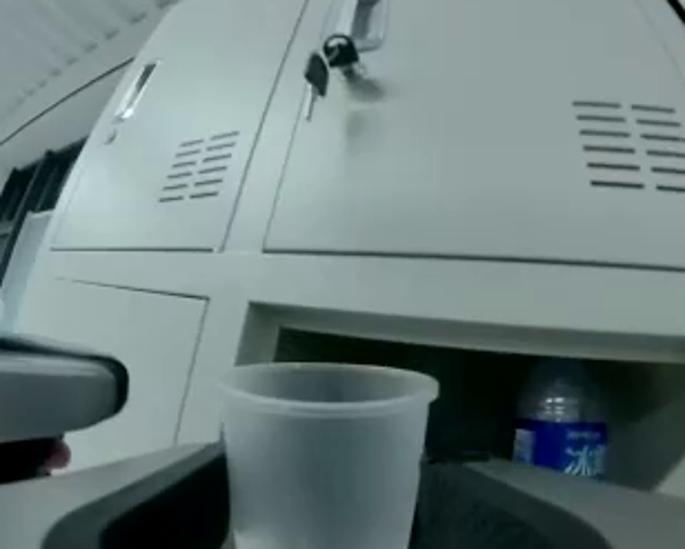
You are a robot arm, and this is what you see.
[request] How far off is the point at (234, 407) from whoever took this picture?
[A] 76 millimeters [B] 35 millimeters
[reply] A
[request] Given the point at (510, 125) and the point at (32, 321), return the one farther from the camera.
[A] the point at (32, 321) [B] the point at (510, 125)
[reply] A
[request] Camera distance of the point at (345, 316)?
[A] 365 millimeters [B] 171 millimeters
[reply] B
